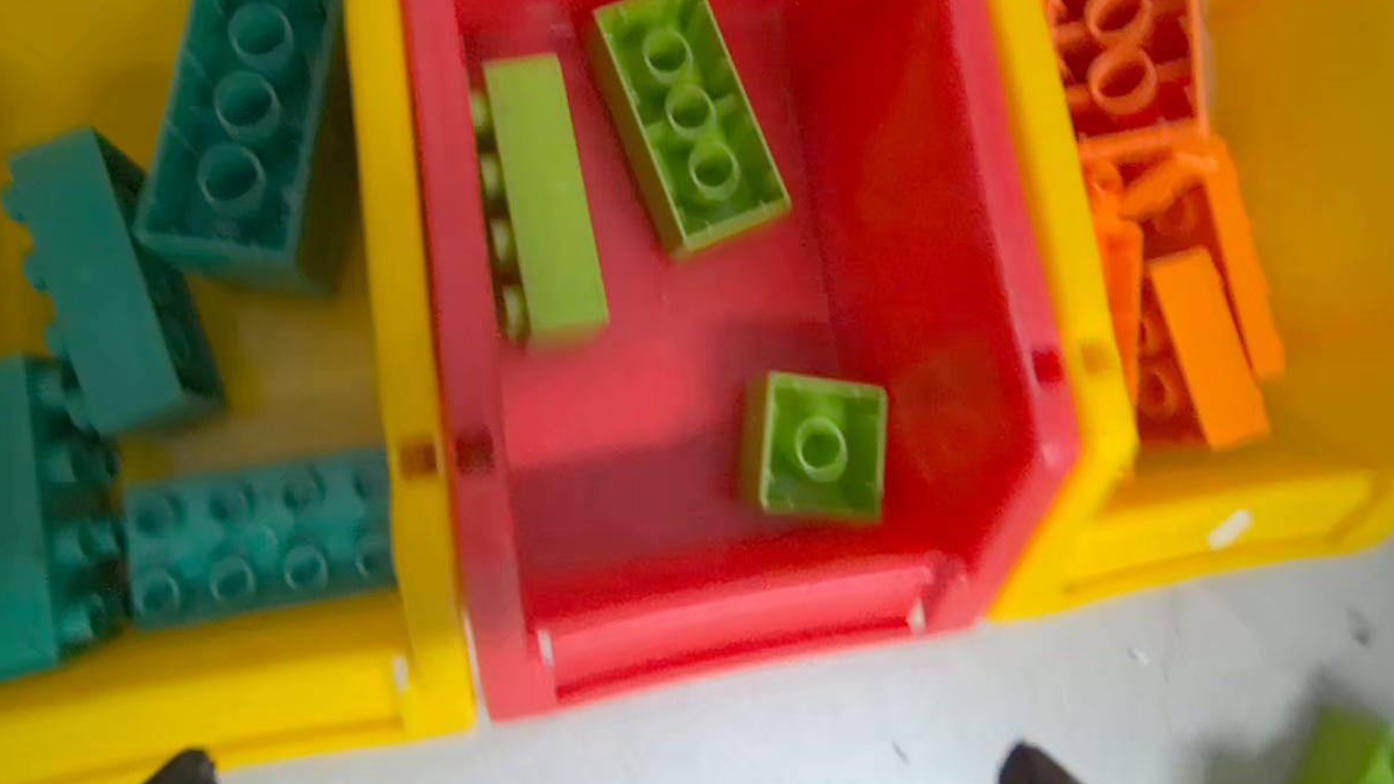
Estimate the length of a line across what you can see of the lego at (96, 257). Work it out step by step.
Real span ≈ 6.5 cm
Endpoints: (52, 140), (160, 428)
Span in pixels = sqrt((160 - 52)^2 + (428 - 140)^2) = 308 px
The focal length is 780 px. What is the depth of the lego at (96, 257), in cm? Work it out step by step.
Distance from the camera = focal length * real span / span in pixels = 780 * 6.5 / 308 = 16.5 cm
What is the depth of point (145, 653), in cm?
16.8
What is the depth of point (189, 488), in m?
0.18
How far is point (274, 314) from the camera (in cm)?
20.7
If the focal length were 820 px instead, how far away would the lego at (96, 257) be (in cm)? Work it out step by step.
Distance from the camera = focal length * real span / span in pixels = 820 * 6.5 / 308 = 17.3 cm
